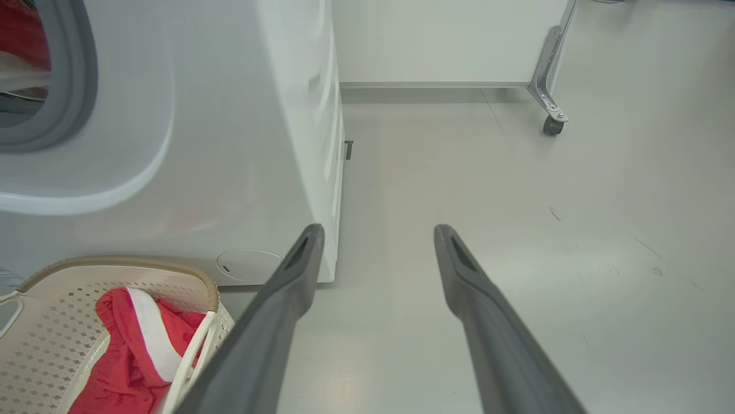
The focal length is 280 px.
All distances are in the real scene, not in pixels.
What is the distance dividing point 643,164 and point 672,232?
21.7cm

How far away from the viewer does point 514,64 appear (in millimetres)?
758

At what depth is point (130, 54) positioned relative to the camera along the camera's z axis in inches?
7.73

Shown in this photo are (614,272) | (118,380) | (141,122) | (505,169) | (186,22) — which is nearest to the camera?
(186,22)

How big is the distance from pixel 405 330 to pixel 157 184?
36.2cm

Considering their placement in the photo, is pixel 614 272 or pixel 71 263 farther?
pixel 614 272

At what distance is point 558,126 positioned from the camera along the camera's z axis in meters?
0.72

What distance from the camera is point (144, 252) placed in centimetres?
35.7

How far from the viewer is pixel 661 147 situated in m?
0.70

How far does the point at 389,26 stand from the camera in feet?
2.28

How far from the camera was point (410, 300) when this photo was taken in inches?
17.66

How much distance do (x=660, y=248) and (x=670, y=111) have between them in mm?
633

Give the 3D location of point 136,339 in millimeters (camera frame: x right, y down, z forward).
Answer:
(-277, 163, 333)

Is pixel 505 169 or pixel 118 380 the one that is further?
pixel 505 169

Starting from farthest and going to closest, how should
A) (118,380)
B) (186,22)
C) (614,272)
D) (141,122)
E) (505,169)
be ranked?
(505,169)
(614,272)
(118,380)
(141,122)
(186,22)

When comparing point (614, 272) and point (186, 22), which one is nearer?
point (186, 22)

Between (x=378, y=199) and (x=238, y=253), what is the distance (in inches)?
12.34

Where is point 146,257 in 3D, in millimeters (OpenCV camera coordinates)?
(-288, 68, 366)

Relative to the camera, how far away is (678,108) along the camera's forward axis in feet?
2.73

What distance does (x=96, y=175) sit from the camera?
0.923 ft

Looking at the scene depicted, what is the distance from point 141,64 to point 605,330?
2.077 ft

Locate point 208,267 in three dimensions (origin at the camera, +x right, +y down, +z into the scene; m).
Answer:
(-0.217, 0.085, 0.388)

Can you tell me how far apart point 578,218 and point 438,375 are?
425 mm
